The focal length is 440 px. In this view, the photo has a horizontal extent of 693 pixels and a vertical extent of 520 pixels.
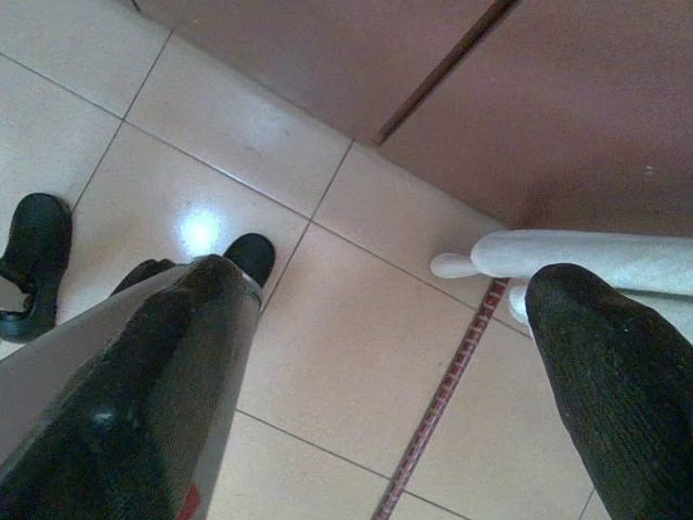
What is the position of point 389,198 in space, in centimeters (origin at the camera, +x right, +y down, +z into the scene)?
(6.4, -8.4, 65.7)

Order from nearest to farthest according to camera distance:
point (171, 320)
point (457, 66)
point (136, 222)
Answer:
point (171, 320)
point (457, 66)
point (136, 222)

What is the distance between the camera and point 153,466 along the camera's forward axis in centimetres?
6.1

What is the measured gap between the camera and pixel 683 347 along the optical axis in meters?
0.064

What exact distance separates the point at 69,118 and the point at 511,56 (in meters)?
0.579

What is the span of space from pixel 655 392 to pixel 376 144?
566 mm

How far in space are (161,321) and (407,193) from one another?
613mm

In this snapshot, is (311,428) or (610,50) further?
(311,428)

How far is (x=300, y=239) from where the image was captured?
644 millimetres

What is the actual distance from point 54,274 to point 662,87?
0.684 m

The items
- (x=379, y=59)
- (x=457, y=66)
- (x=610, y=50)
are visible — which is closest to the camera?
(x=610, y=50)

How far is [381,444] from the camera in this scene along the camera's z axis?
0.675 meters

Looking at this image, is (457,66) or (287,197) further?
(287,197)

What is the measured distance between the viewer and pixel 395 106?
1.484ft

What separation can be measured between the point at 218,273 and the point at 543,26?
25.9 centimetres

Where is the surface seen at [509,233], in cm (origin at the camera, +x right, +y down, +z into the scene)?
(13.9, -1.8, 37.0)

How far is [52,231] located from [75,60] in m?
0.236

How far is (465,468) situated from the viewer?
2.263ft

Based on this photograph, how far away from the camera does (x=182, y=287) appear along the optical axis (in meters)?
0.078

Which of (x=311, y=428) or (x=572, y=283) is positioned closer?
(x=572, y=283)

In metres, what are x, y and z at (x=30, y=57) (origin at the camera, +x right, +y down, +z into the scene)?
(-0.425, -0.265, 0.586)

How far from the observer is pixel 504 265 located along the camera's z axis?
14.50 inches

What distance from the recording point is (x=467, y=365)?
68.3 cm
